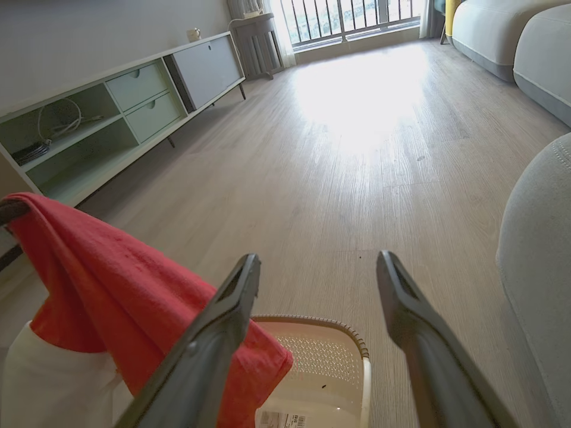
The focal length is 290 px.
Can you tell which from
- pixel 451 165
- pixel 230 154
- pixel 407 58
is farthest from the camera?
pixel 407 58

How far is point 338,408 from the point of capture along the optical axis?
463 millimetres

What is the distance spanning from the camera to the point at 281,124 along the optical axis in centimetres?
171.6

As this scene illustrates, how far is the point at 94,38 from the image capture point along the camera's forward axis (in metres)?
1.599

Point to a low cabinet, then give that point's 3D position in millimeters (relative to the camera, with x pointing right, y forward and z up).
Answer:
[114, 107], at (-737, 1321, 463)

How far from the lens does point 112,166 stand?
4.193 ft

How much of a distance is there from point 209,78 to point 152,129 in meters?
0.613

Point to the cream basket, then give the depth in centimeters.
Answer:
(322,356), 43.0 centimeters

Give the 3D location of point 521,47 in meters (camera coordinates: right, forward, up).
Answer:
(0.941, 1.048, 0.671)

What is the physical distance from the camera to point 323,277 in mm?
707

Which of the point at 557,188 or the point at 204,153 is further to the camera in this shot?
the point at 204,153

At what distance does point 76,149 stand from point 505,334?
5.800 ft

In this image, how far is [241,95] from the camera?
259.6 cm

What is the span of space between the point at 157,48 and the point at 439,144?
189.9cm

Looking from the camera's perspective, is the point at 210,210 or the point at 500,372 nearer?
the point at 500,372

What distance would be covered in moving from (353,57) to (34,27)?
2348 millimetres

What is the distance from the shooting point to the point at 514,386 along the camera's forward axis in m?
0.412

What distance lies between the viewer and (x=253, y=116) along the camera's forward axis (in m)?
1.985

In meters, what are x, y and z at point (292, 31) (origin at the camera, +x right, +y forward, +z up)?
(0.080, 3.078, 1.943)
